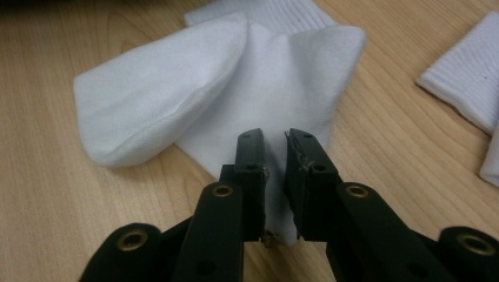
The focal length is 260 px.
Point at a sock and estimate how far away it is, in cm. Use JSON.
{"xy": [177, 100], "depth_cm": 9.4}
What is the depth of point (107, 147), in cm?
10.6
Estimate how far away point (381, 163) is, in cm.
11.6
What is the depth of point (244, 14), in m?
0.11
